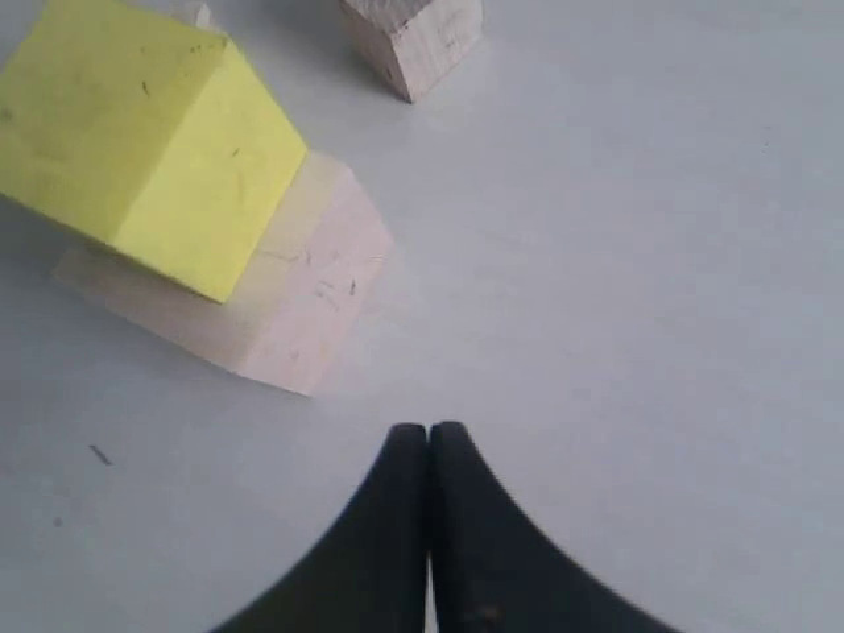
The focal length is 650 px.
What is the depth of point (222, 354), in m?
0.21
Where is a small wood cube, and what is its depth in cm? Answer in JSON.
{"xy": [412, 40], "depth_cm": 27.7}
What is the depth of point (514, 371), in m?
0.27
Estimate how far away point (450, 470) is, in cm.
9.6
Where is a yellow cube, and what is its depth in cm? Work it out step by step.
Position in the image: (145, 137)
Edge pixels: (90, 237), (196, 28)
Size in pixels = sqrt((196 - 90)^2 + (237 - 28)^2) = 234 px
Real size: about 6.1 cm
Depth = focal length * real size / size in pixels = 650 * 6.1 / 234 = 16.9 cm
